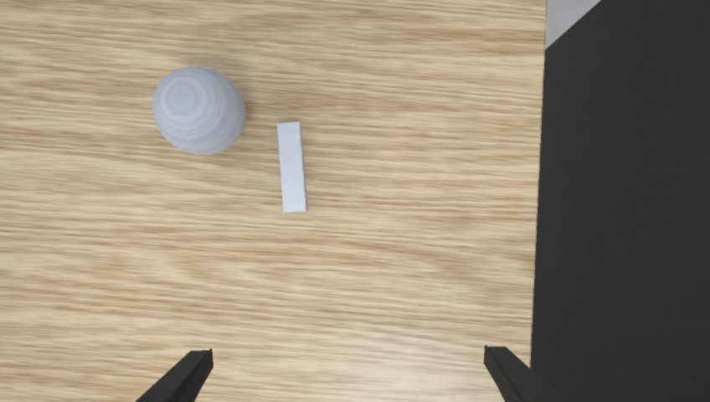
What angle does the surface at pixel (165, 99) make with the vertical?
Approx. 68 degrees
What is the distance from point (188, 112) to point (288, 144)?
Approx. 68 mm
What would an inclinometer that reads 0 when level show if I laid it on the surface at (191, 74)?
Approx. 37 degrees
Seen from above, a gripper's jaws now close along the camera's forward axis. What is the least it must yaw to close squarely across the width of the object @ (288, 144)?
Approx. 85 degrees
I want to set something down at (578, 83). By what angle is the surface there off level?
Approx. 90 degrees
